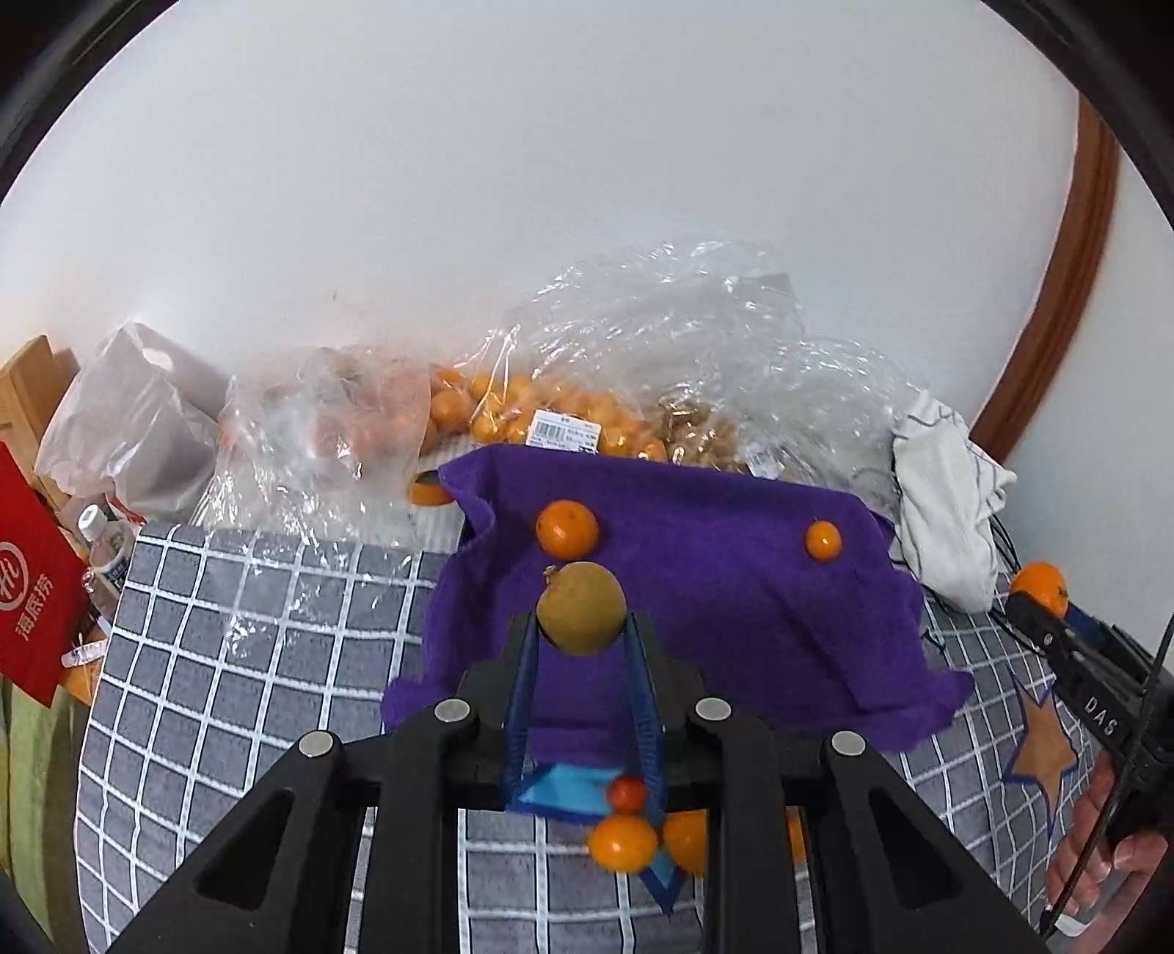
Edge to edge, the dull yellow-green fruit spans 2.3 centimetres.
The estimated depth of the grey grid-pattern cover from the camera is 24.4 centimetres.
